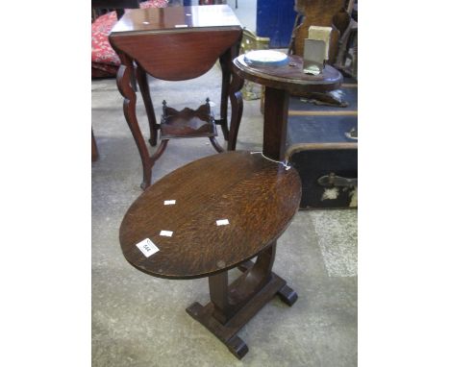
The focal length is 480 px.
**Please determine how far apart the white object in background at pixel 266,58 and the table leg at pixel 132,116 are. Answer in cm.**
Around 87.2cm, point to point.

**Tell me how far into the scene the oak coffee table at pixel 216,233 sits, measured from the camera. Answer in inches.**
51.6in.

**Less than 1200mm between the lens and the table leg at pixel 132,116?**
no

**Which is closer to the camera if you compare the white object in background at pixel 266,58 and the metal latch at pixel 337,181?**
The white object in background is the nearer one.

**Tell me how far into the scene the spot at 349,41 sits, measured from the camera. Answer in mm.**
About 2575mm from the camera.

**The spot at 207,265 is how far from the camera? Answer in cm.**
Estimated at 123.5cm.

